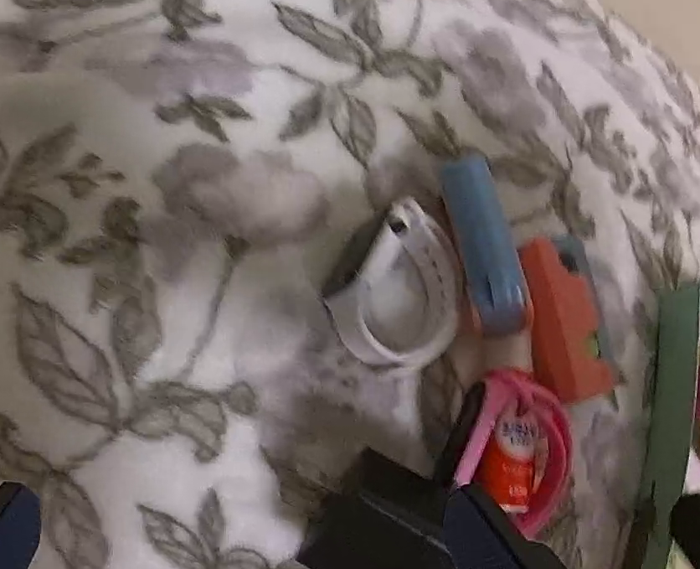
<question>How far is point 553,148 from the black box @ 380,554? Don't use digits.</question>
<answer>two hundred nineteen millimetres</answer>
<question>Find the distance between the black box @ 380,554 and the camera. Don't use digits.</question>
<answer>one hundred thirty-nine millimetres</answer>
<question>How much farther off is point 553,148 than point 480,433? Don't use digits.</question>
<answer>ninety-four millimetres</answer>
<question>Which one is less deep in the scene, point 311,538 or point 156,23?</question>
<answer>point 311,538</answer>
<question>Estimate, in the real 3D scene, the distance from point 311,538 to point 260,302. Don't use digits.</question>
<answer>eighty-four millimetres</answer>
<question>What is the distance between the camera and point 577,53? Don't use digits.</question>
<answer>three hundred one millimetres</answer>
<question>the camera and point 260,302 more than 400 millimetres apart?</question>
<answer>no</answer>
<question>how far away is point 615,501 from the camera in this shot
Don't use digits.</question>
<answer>two hundred seven millimetres</answer>
